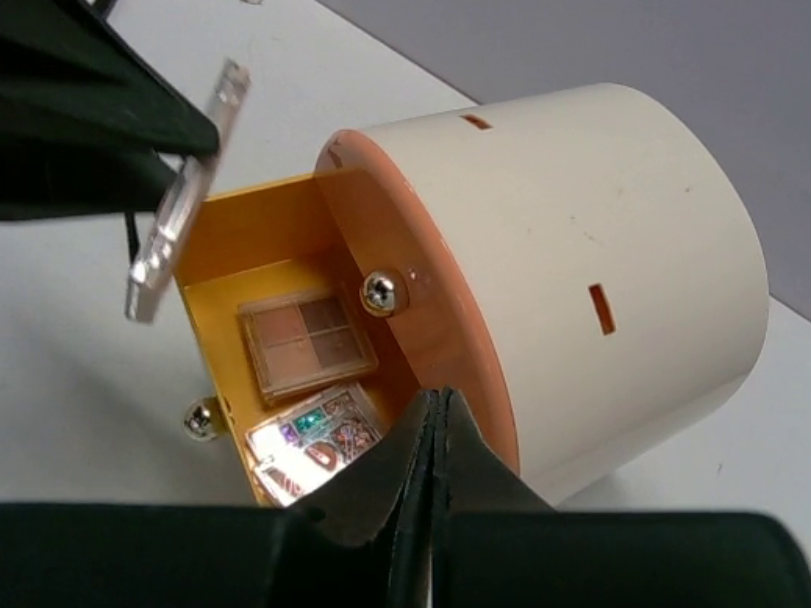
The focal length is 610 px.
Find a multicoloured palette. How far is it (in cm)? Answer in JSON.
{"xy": [313, 430], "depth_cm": 34.8}
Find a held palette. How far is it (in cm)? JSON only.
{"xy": [185, 194], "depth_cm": 23.3}
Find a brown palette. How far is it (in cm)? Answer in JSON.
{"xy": [300, 339], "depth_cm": 36.7}
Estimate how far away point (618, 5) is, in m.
0.513
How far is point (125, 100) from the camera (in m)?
0.215
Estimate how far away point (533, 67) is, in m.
0.599
